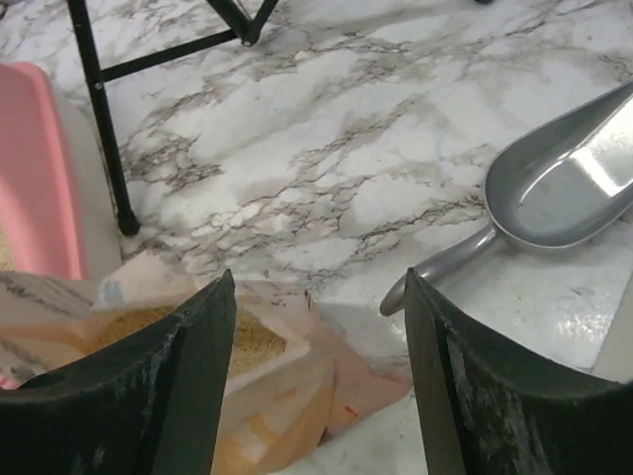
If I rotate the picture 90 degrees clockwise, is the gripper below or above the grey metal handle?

Above

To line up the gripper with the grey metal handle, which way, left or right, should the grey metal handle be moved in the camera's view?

Left

